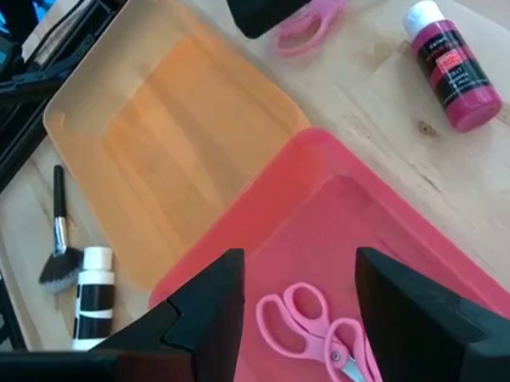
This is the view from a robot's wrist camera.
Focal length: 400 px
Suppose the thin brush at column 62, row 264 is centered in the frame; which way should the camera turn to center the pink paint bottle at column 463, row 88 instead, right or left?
right
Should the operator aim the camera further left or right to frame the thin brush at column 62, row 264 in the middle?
left
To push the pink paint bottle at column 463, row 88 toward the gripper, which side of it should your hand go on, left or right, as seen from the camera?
right
